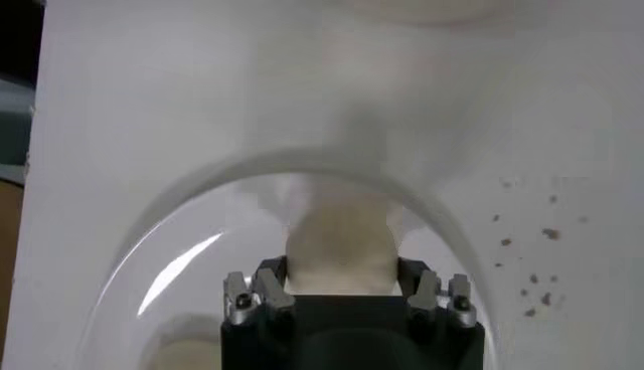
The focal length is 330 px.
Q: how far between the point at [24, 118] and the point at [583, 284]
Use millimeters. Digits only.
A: 1054
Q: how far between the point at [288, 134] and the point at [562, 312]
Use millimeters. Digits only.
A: 287
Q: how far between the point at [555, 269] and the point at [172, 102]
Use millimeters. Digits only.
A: 363
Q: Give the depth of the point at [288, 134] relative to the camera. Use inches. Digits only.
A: 11.1
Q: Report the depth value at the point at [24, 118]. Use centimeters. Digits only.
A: 74.8
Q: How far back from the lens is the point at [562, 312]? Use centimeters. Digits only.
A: 28.8
